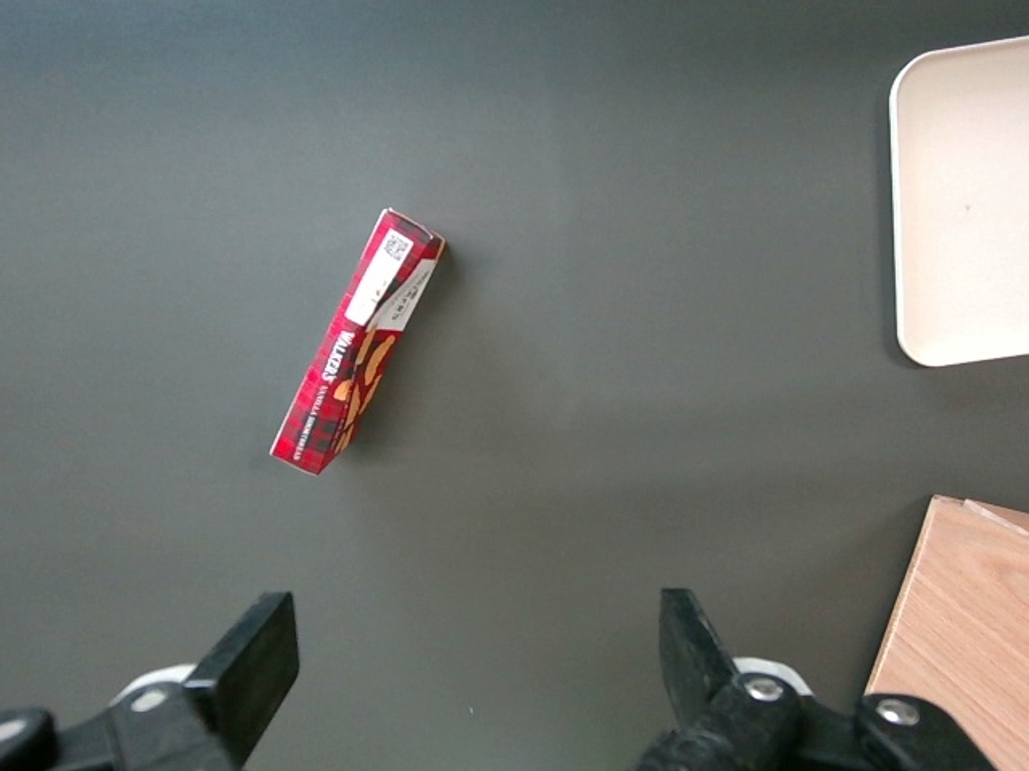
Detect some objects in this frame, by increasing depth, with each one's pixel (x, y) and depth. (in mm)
1. red cookie box: [399, 257]; 446 mm
2. white plastic tray: [960, 116]; 530 mm

